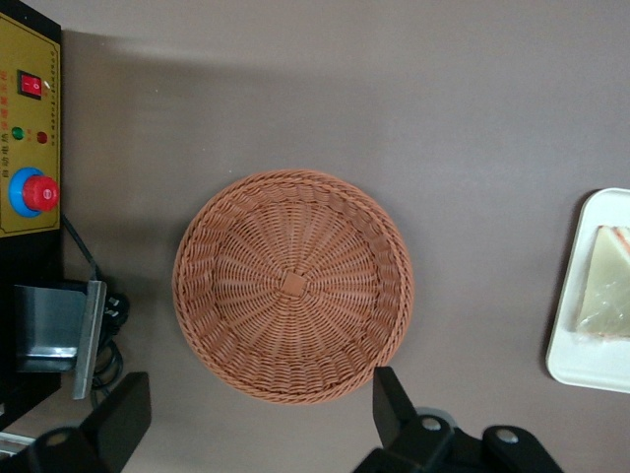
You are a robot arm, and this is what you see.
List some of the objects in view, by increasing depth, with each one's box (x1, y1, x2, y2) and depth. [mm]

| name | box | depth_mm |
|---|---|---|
| yellow control box | [0, 13, 61, 237] | 421 |
| wrapped sandwich | [576, 226, 630, 337] | 502 |
| round wicker basket | [172, 169, 413, 404] | 503 |
| white rectangular tray | [546, 188, 630, 393] | 512 |

